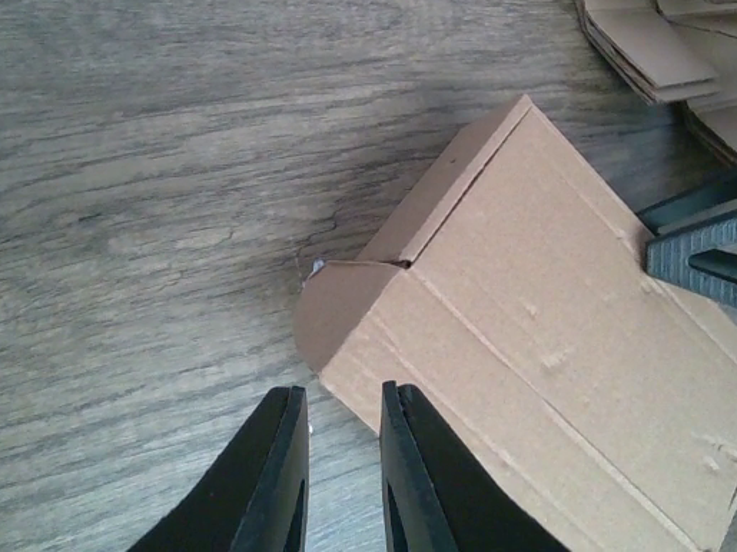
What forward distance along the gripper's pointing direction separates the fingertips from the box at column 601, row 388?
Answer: Roughly 9.5 cm
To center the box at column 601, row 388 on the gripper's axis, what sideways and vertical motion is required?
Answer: Right by 10.0 cm / down by 8.0 cm
